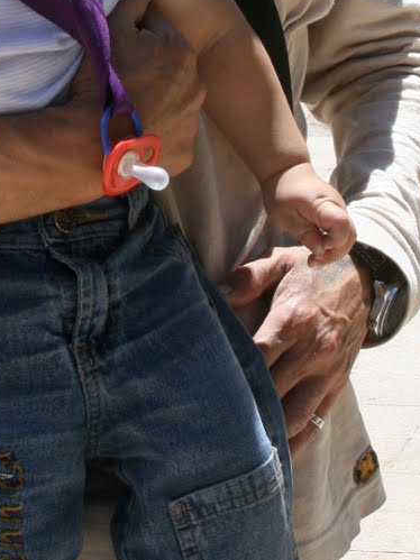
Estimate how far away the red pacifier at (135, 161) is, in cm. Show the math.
Edge pixels: (102, 176), (169, 176)
Physical span: about 5.8 cm
Apparent span = 169 - 102 = 67 px
Focal length: about 2070 px
Depth = focal length * physical span / apparent span = 2070 * 5.8 / 67 = 179.2 cm
